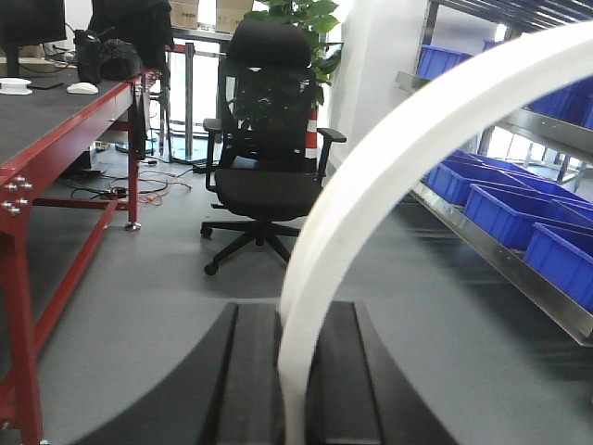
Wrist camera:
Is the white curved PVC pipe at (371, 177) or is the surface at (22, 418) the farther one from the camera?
The surface at (22, 418)

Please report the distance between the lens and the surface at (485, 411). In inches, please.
About 59.9 in

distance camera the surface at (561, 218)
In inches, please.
About 83.0 in

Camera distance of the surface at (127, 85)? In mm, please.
About 1972 mm

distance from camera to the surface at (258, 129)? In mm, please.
About 2255 mm

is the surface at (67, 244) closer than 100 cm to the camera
Nope

